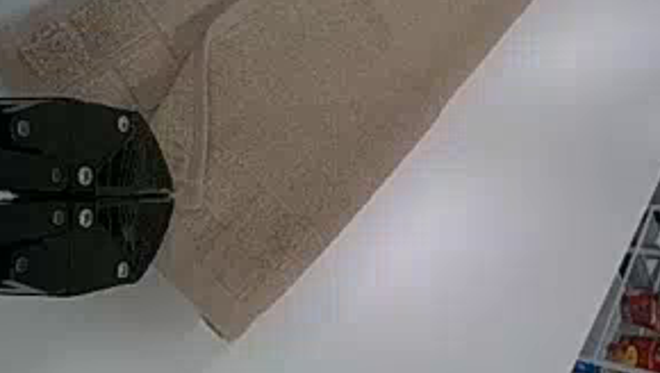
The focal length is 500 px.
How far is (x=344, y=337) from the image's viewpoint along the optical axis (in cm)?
33.5

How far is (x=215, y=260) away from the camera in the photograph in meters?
0.288

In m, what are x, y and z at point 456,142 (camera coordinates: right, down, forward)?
(0.107, -0.038, 0.418)

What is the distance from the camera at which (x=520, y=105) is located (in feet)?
1.571

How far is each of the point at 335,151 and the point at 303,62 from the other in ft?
0.205

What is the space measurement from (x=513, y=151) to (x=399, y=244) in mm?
174

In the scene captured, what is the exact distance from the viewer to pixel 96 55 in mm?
261

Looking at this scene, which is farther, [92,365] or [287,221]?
[287,221]

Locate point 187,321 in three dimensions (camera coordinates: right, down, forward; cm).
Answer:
(-7.9, 7.5, 27.4)

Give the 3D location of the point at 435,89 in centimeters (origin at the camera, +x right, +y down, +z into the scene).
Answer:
(8.4, -7.7, 39.4)

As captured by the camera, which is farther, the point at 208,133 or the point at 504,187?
the point at 504,187

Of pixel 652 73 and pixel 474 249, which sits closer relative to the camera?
pixel 474 249

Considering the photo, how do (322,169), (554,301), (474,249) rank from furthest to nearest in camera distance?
(554,301), (474,249), (322,169)

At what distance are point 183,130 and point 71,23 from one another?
0.076 metres

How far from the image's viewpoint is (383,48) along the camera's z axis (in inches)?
14.47

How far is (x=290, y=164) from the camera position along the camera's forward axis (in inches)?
12.57

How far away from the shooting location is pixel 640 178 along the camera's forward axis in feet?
2.083

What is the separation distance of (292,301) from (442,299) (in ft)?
0.474

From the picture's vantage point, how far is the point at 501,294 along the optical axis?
0.446 m

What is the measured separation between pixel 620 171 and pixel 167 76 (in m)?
0.553

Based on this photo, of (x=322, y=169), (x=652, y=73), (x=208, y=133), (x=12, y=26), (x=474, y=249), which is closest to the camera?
(x=12, y=26)

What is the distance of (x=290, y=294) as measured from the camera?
0.312 m

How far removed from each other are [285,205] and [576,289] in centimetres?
37.6
